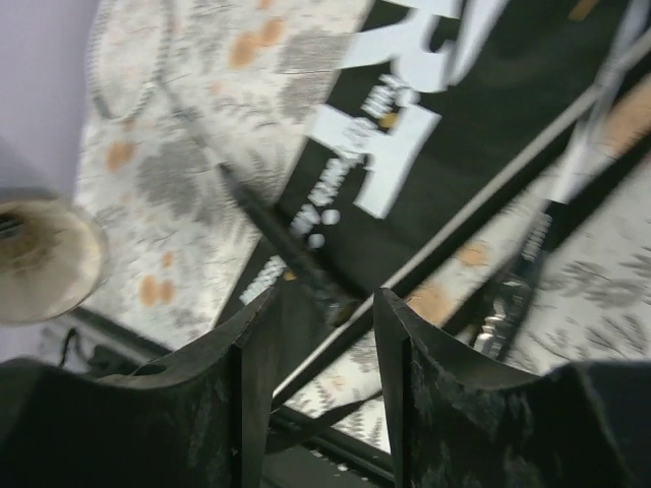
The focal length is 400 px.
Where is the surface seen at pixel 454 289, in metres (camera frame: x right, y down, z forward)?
(0.084, 0.028, 0.270)

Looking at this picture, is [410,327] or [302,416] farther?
[302,416]

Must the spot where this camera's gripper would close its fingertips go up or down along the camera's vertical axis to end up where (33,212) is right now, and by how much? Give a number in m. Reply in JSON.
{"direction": "up", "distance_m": 0.037}

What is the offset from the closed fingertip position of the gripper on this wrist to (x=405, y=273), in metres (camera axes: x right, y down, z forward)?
(0.055, -0.001, 0.130)

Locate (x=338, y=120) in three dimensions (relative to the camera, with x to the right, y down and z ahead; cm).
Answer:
(0.7, -10.2, 31.9)

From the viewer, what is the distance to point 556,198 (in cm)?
22.0

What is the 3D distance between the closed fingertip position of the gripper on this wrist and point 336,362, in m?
0.186

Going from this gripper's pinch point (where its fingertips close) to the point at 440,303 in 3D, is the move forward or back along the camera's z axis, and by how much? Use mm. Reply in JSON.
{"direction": "forward", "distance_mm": 125}

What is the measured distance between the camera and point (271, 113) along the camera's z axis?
1.272 ft

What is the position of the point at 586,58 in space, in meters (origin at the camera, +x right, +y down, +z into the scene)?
(0.144, -0.107, 0.221)

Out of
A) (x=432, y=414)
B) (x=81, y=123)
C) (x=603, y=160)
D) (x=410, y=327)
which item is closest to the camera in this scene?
(x=432, y=414)

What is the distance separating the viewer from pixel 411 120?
0.922ft

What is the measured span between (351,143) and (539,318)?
18.0cm

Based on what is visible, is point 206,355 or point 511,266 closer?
point 206,355

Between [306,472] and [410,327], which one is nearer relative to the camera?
[410,327]

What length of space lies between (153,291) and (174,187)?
0.426 feet

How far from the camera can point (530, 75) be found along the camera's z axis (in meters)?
0.238

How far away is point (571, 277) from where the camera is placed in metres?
0.230

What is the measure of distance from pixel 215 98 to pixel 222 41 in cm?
6.5

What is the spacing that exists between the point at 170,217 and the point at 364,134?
28.4 cm

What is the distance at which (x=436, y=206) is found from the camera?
0.268m

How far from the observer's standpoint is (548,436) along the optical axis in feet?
0.125

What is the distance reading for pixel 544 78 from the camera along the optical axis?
0.233 m

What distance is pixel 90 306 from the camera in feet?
1.929

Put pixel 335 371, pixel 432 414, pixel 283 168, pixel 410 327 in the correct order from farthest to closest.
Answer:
pixel 283 168 → pixel 335 371 → pixel 410 327 → pixel 432 414

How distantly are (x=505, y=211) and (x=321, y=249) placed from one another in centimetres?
13.9

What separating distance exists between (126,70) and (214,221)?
1.056 feet
